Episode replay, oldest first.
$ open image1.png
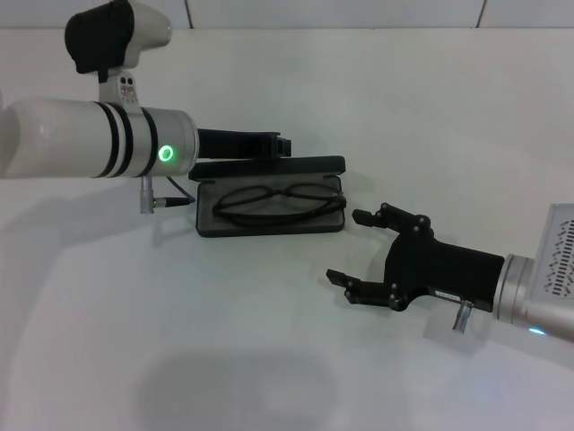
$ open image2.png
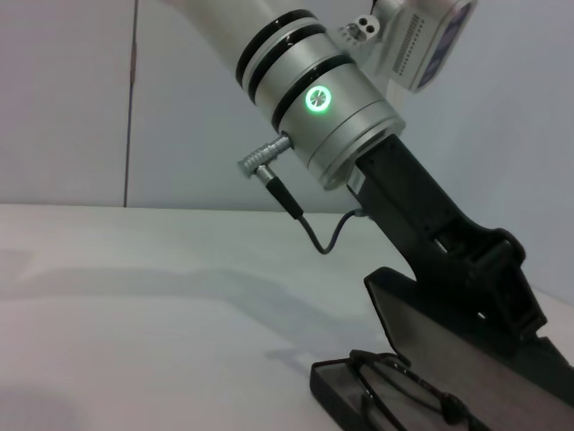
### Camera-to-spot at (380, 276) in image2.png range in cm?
About 33.6 cm

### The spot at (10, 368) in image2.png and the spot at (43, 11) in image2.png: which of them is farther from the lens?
The spot at (43, 11) in image2.png

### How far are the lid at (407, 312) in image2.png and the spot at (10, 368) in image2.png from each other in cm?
About 23.2 cm

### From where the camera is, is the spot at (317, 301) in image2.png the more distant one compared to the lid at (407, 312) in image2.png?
Yes

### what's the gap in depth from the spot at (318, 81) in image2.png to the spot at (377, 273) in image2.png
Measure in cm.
About 4.7 cm

